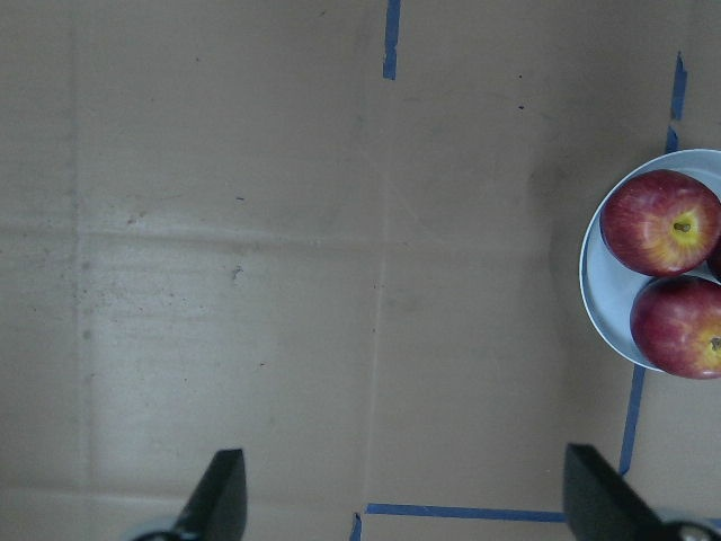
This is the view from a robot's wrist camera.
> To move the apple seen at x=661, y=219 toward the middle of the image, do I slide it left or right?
Left
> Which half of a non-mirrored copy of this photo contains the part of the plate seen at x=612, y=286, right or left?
Right
